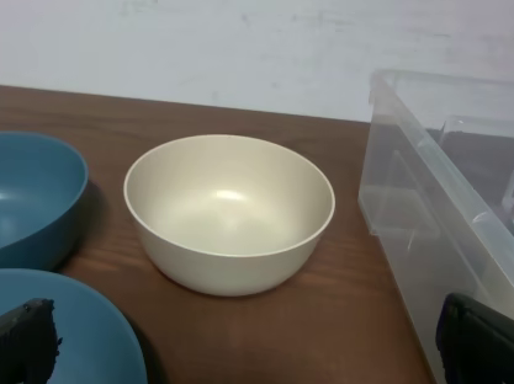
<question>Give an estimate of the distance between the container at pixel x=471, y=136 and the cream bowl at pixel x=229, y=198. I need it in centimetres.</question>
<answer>I get 25.7 cm.</answer>
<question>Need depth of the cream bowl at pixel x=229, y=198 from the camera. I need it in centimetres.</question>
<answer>I'd say 39.9 cm.</answer>
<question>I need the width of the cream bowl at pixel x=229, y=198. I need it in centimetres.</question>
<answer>About 15.7 cm.</answer>
